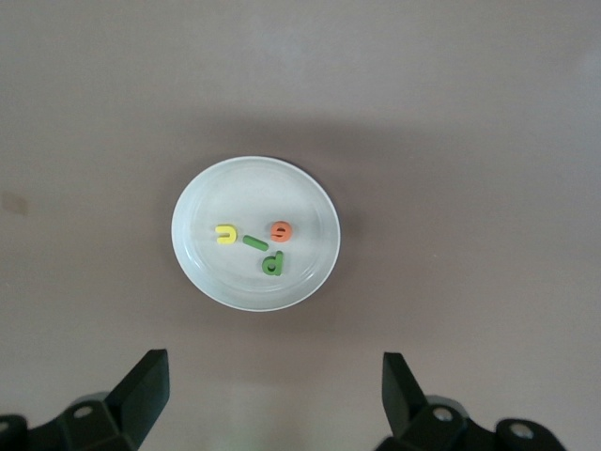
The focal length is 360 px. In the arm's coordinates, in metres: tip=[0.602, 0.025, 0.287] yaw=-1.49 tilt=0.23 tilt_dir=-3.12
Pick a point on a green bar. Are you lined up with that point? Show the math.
Green bar: at (249, 240)
Spot straight below the gripper: (294, 196)
Error right in the image ~ -0.057 m
Error up in the image ~ -0.054 m
Image right, in the arm's axes = (cos(yaw), sin(yaw)) = (cos(-1.49), sin(-1.49)) = (0.081, -0.997)
Image up, in the arm's axes = (-sin(yaw), cos(yaw)) = (0.997, 0.081)
Move = error right * image right + error up * image up = -0.057 * (0.081, -0.997) + (-0.054) * (0.997, 0.081) = (-0.058, 0.052) m
New position = tip + move = (0.602, 0.025) + (-0.058, 0.052) = (0.544, 0.077) m
Distance to move = sqrt((-0.058)**2 + 0.052**2) = 0.078 m
Lined up (within 0.02 m)? 0.078 >= 0.02, so no
